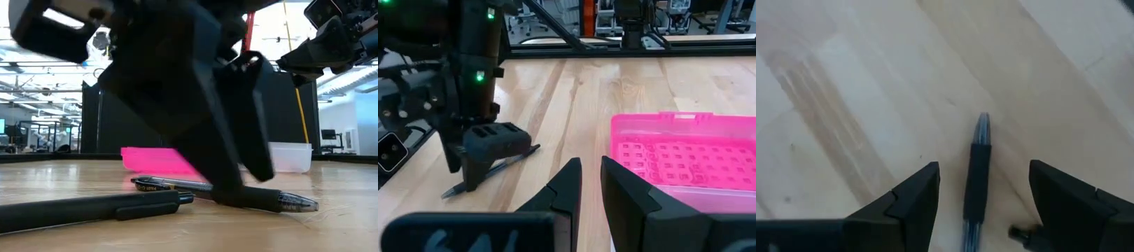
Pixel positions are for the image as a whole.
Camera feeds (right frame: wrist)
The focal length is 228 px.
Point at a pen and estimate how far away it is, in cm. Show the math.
Position in the image: (978, 168)
Endpoints: (966, 181), (988, 183)
Size in the image = √((988 - 966)² + (183 - 181)²) = 22 px
True size ≈ 1.1 cm
Distance from the camera = focal length · true size / size in the image = 228 · 1.1 / 22 = 11.4 cm
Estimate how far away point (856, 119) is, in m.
0.121
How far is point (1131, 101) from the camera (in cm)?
11.6
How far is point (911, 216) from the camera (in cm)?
6.6
